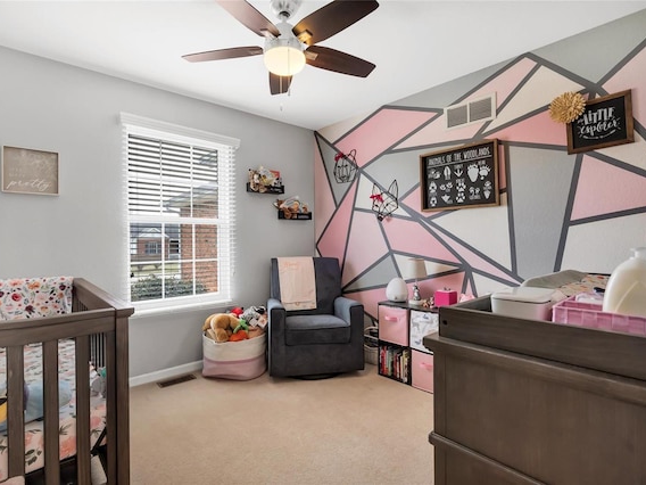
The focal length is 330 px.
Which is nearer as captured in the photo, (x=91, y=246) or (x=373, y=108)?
(x=91, y=246)

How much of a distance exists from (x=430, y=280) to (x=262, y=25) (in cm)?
238

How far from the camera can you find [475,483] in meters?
0.84

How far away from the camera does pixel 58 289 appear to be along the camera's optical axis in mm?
2071

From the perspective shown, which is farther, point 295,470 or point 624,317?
point 295,470

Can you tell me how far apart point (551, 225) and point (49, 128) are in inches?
145

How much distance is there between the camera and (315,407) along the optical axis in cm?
242

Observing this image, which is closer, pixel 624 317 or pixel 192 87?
pixel 624 317

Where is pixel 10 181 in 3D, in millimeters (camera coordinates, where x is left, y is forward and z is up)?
(2143, 2243, 417)

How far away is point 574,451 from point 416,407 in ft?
6.30

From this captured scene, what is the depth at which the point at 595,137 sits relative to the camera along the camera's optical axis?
7.21 ft

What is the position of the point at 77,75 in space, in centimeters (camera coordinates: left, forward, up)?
(189, 253, 128)

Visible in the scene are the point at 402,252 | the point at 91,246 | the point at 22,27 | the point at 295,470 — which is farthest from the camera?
the point at 402,252

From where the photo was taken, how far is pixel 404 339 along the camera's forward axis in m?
2.87

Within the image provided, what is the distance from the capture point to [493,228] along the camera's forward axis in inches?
106

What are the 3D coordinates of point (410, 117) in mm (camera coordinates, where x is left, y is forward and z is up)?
(-821, 3193, 1180)

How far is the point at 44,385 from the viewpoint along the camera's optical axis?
1.11m

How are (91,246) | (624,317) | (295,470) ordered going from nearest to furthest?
(624,317) < (295,470) < (91,246)

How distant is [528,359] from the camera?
746mm

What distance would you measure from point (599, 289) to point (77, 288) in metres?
2.63

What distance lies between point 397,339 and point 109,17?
308 centimetres

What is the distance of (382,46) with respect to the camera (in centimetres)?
235

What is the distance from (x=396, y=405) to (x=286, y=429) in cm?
84
